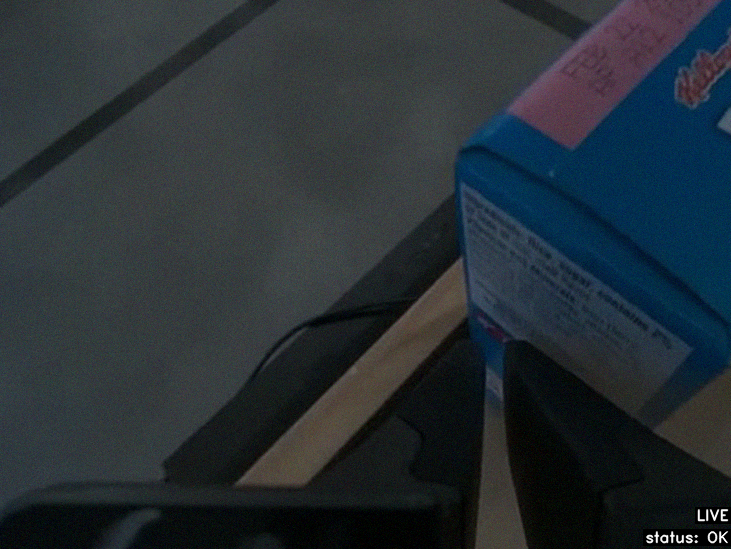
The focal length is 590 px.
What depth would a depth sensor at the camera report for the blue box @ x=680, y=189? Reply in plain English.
The camera is separated from the blue box @ x=680, y=189 by 0.2 feet.
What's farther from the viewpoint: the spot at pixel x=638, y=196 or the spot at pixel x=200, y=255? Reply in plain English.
Of the two, the spot at pixel x=638, y=196 and the spot at pixel x=200, y=255, the farther is the spot at pixel x=200, y=255.
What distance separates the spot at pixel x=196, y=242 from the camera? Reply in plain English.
The camera sees the spot at pixel x=196, y=242 at a depth of 4.5 feet.
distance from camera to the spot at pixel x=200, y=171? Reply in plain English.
From the lens, the spot at pixel x=200, y=171 is about 4.8 feet away.
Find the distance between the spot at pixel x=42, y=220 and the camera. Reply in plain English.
The spot at pixel x=42, y=220 appears at a camera distance of 4.9 feet.
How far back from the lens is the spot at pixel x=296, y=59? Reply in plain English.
The distance between the camera and the spot at pixel x=296, y=59 comes out to 5.1 feet.
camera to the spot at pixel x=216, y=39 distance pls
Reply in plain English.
The spot at pixel x=216, y=39 has a depth from the camera of 5.4 feet.
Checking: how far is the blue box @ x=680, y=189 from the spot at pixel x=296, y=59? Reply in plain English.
A straight line from the blue box @ x=680, y=189 to the spot at pixel x=296, y=59 would be 5.3 feet long.
